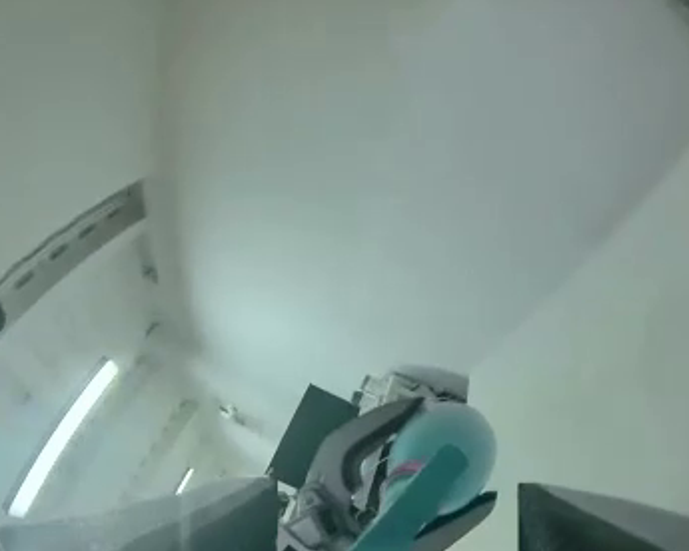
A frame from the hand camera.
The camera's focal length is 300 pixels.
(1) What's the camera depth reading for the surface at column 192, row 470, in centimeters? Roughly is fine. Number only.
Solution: 413
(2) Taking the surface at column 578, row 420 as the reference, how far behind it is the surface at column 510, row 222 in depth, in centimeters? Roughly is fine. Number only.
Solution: 83
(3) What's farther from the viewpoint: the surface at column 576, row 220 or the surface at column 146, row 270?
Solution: surface at column 146, row 270
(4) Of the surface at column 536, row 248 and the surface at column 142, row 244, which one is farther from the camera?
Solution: surface at column 142, row 244
